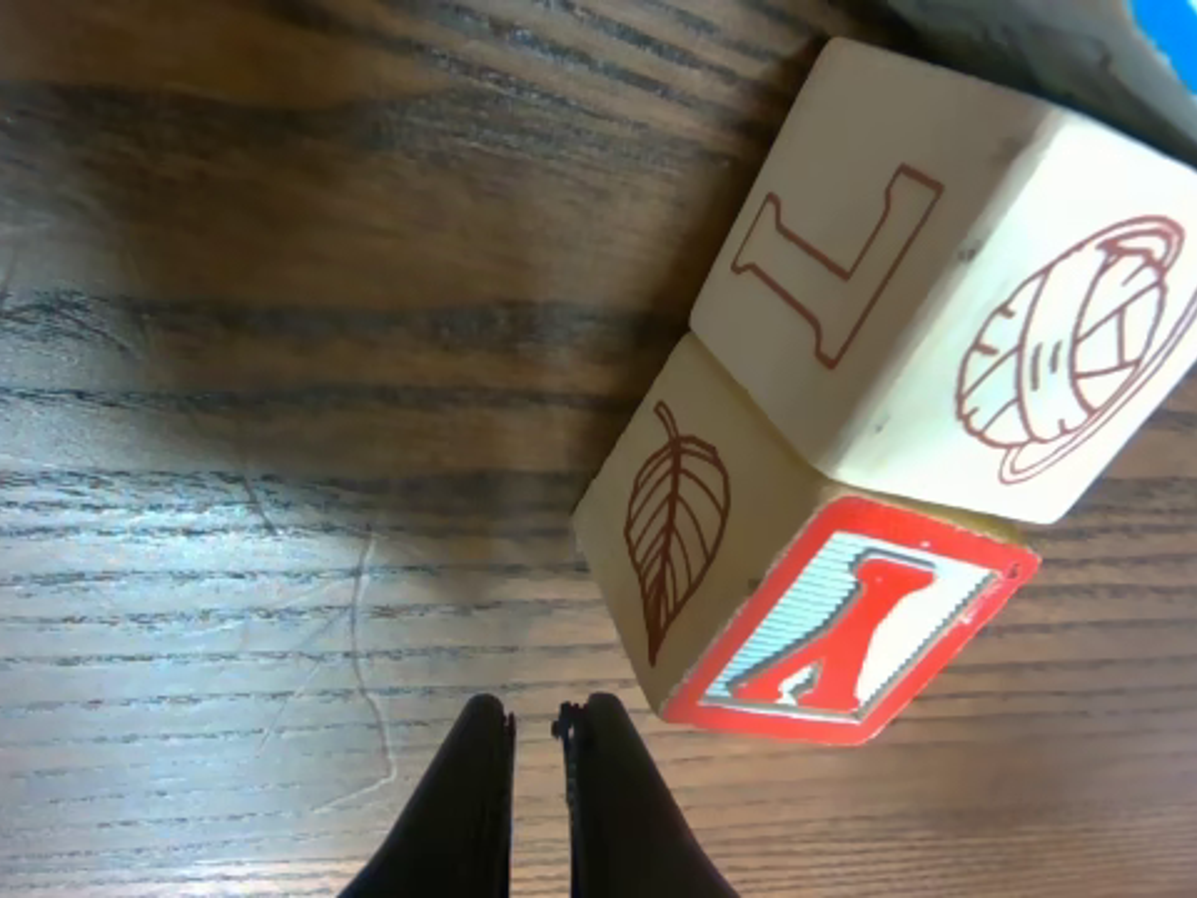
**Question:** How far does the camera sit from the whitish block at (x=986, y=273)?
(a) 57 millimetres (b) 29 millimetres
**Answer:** (a) 57 millimetres

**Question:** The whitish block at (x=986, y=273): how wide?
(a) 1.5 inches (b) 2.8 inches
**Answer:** (a) 1.5 inches

